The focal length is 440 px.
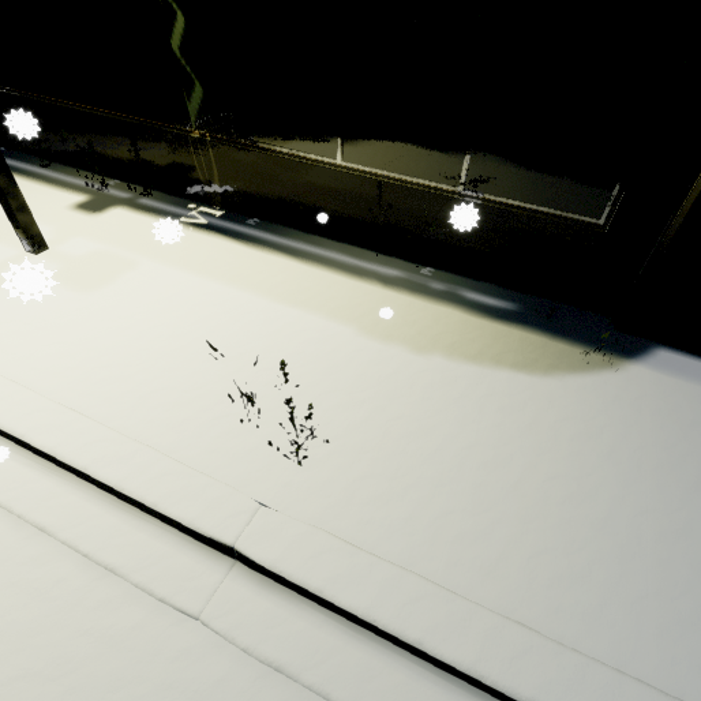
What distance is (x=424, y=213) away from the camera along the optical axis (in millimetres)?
5100

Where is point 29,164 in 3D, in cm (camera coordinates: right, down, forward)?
(-514, -297, 741)

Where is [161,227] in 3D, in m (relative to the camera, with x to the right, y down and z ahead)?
(-1.22, -0.79, 2.93)

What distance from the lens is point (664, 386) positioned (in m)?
3.99

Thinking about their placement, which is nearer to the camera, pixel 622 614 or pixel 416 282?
pixel 622 614

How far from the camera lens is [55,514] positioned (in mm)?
3120

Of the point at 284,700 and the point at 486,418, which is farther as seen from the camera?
the point at 486,418

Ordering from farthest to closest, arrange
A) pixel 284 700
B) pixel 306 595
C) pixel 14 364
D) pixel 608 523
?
1. pixel 14 364
2. pixel 608 523
3. pixel 306 595
4. pixel 284 700

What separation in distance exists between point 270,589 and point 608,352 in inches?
151

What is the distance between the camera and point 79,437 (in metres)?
3.36

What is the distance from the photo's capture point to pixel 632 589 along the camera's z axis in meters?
2.62

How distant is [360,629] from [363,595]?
256 millimetres

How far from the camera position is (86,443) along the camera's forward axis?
3305 mm

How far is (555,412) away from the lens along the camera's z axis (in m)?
3.71

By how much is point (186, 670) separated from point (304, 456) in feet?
4.76

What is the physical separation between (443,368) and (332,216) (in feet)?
8.94

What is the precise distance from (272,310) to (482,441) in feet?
8.32

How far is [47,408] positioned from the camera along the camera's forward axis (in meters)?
3.56

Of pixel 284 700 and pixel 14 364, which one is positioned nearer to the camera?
pixel 284 700

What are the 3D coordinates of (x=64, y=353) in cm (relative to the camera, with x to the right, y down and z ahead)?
(-259, 4, 409)

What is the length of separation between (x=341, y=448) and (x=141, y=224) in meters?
4.49

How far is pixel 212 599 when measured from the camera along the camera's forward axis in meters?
2.73

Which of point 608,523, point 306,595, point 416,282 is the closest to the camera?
point 306,595
